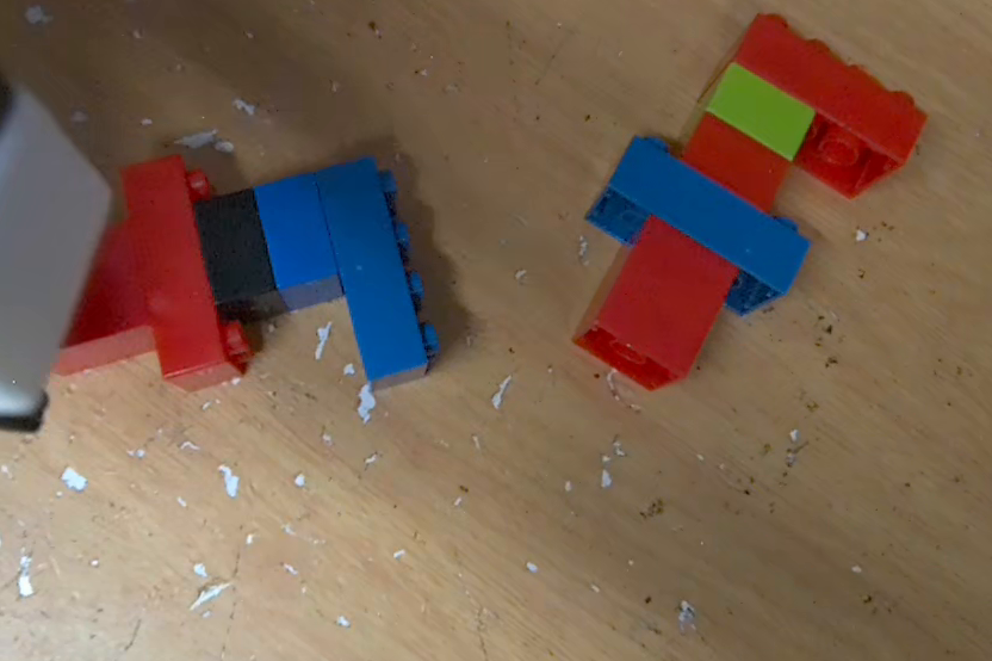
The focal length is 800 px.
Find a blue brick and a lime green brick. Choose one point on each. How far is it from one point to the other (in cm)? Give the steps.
Blue brick: pixel (397, 341), depth ≈ 24.0 cm
Lime green brick: pixel (746, 103), depth ≈ 25.8 cm
Difference across the image ≈ 13.2 cm
Depth difference = 25.8 − 24.0 = 1.8 cm
Straight-line distance = √(difference across the image² + depth difference²) = √(13.2² + 1.8²) = 13.3 cm
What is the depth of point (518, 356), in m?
0.271
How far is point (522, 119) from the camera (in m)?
0.286
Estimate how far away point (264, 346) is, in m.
0.268
